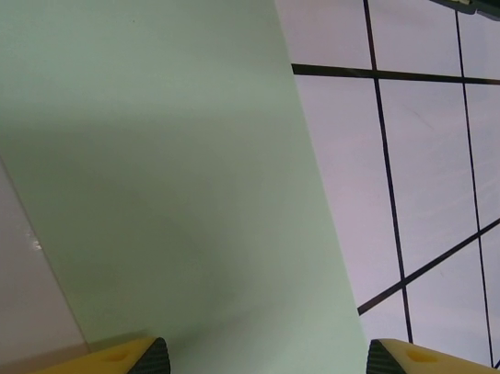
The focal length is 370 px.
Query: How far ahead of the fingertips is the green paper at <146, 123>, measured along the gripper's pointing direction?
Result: Still 30 mm.
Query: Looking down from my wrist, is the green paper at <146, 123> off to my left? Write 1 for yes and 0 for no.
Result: 1
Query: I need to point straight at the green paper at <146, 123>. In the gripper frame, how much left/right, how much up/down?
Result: The gripper should go 32 mm left and 53 mm up.
